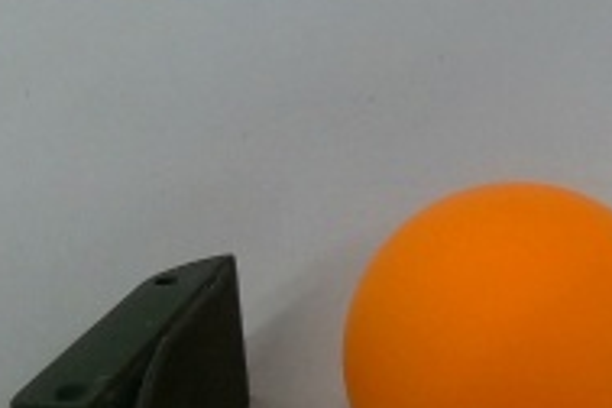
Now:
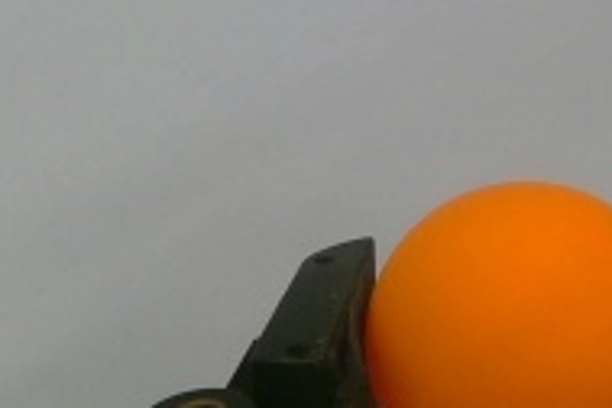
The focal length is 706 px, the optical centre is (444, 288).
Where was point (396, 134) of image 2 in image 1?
out of view
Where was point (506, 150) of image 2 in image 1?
out of view
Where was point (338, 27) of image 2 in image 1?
out of view
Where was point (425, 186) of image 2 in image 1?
[470, 20]
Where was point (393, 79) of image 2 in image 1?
out of view
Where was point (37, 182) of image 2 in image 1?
out of view
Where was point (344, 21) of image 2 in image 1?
out of view
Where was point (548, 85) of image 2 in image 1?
out of view
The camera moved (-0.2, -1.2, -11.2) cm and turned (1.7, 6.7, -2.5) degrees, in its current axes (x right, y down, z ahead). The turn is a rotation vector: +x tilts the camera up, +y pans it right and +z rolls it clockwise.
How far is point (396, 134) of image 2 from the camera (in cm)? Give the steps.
Same point in image 1: out of view, so can't triangulate
Estimated depth ≈ 25.9 cm
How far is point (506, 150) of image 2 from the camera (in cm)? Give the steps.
Same point in image 1: out of view, so can't triangulate
Estimated depth ≈ 26.1 cm
